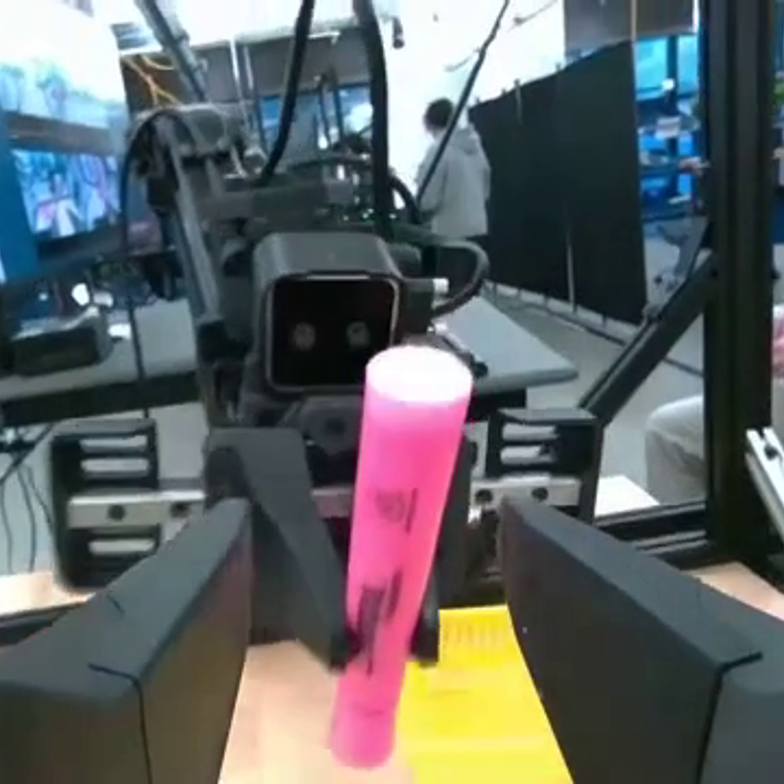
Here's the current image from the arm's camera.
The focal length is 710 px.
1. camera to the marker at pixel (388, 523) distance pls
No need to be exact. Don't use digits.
Fourteen centimetres
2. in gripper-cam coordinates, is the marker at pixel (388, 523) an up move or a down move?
Down
